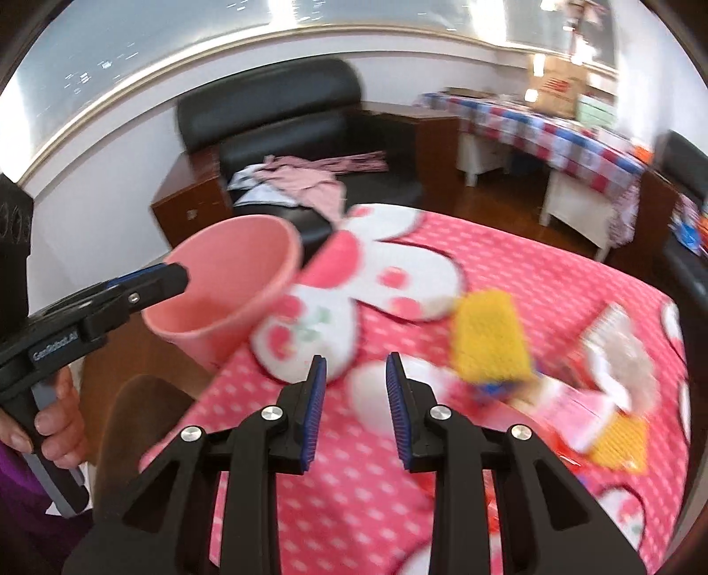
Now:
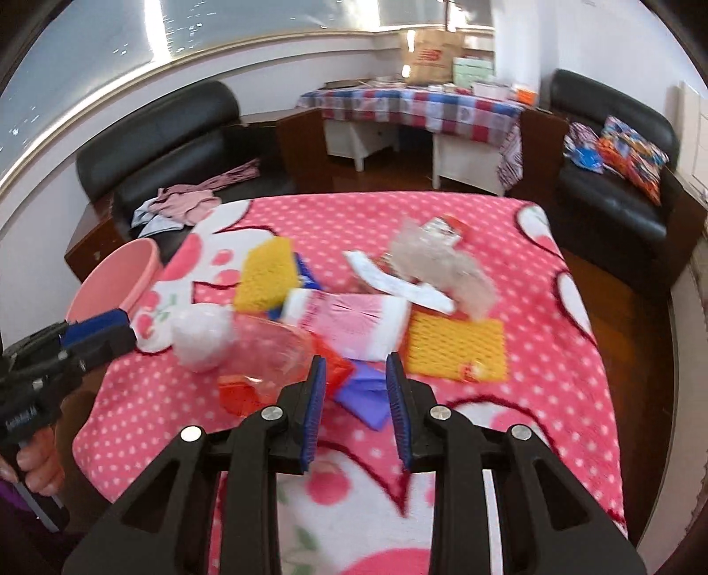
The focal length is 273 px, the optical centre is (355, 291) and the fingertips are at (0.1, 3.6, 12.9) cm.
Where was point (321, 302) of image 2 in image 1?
[566, 397]
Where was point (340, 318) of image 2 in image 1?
[575, 414]
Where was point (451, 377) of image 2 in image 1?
[610, 466]
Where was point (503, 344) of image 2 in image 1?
[645, 442]
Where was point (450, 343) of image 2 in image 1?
[618, 436]
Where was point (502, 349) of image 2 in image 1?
[643, 446]
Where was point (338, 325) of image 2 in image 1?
[571, 421]
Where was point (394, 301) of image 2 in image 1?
[609, 402]
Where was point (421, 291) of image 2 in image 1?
[619, 390]
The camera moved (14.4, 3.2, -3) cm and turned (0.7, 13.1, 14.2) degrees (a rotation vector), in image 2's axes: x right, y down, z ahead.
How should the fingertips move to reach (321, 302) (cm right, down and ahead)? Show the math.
Same point in image 1: (566, 397)
Lens distortion: too large to triangulate
Depth ≈ 18.9 cm
Right of the camera = (x - centre x) · depth / focal length = (321 - 355) · 18.9 / 273 = -2.4 cm
Down from the camera = (y - centre y) · depth / focal length = (302 - 291) · 18.9 / 273 = 0.8 cm
Offset = (right, down, depth) - fingertips = (-2.4, 0.8, 18.9) - (0.1, 3.6, 12.9) = (-2.5, -2.8, 6.0) cm
Would closing now pinch that exact spot? no
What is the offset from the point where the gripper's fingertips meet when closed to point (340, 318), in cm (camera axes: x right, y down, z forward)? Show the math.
Same point in image 1: (575, 414)
Lens distortion: too large to triangulate
Depth ≈ 18.9 cm
Right of the camera = (x - centre x) · depth / focal length = (340 - 355) · 18.9 / 273 = -1.0 cm
Down from the camera = (y - centre y) · depth / focal length = (318 - 291) · 18.9 / 273 = 1.9 cm
Offset = (right, down, depth) - fingertips = (-1.0, 1.9, 18.9) - (0.1, 3.6, 12.9) = (-1.1, -1.7, 6.0) cm
Would closing now pinch that exact spot? no
